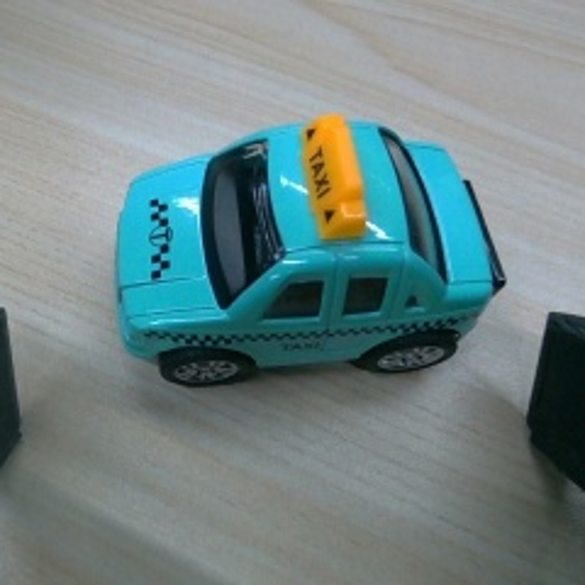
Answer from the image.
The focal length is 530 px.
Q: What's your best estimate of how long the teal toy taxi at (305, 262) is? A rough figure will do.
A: about 62 millimetres
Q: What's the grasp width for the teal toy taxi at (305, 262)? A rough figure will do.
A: about 40 millimetres
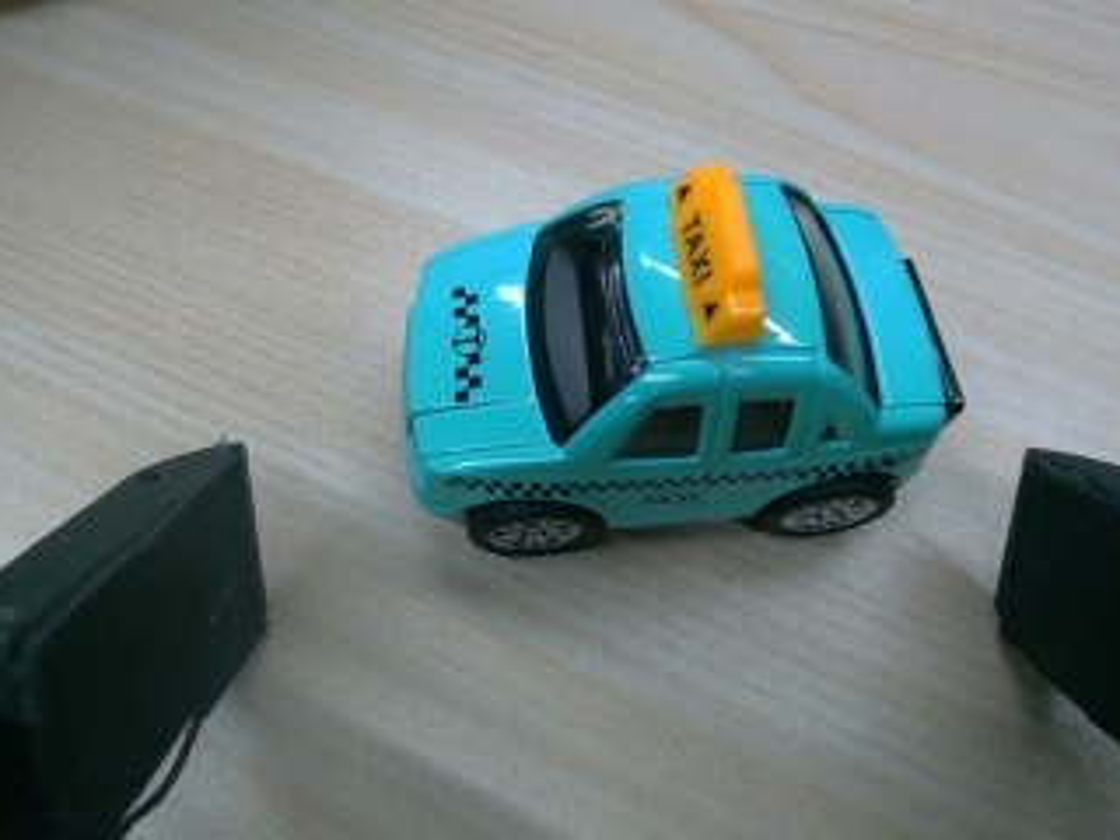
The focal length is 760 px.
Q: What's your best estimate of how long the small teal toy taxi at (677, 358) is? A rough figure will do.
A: about 63 millimetres
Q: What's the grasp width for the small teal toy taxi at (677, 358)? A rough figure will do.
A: about 39 millimetres
